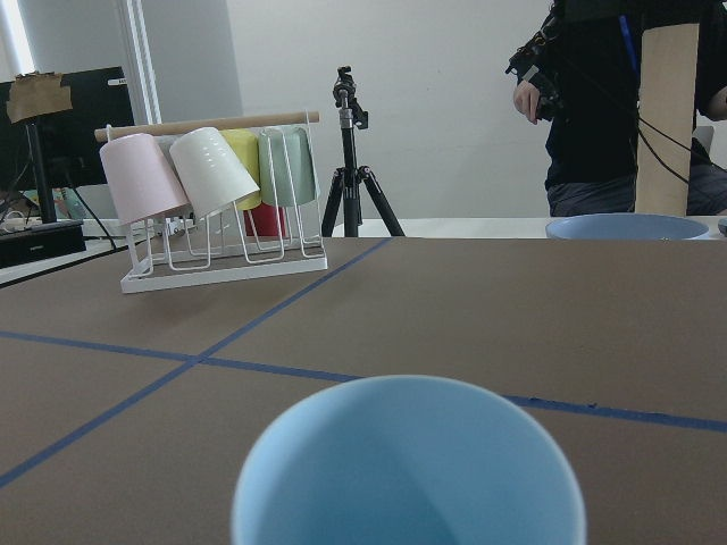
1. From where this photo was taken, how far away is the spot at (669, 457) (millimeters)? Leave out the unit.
240
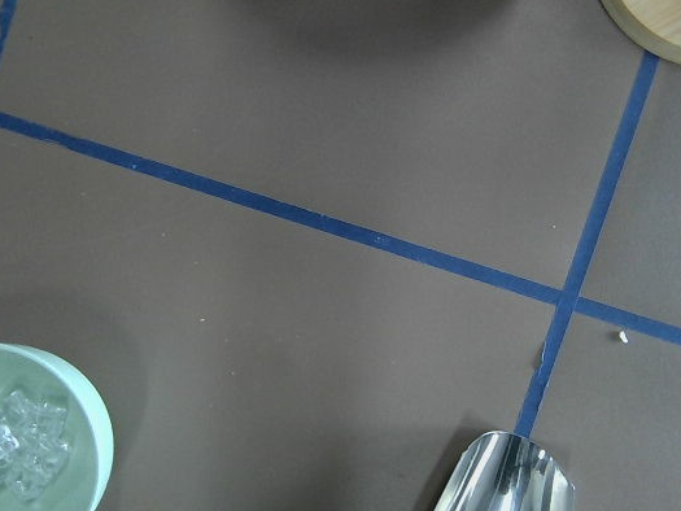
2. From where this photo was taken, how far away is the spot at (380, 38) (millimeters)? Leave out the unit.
374
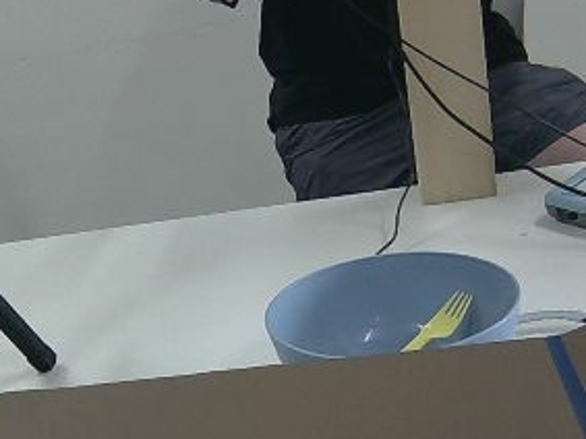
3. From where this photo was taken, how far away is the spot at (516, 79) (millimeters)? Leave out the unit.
1576
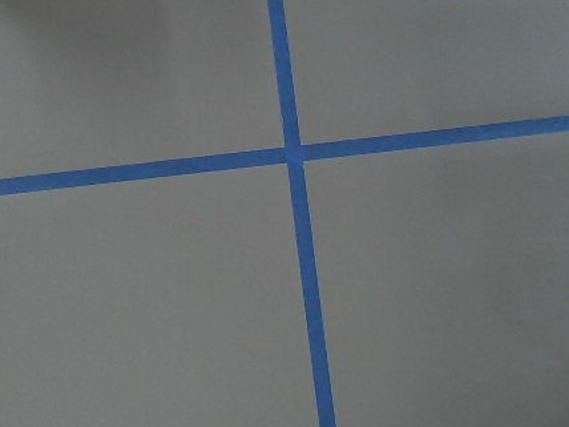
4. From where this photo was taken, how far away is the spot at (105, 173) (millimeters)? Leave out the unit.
379
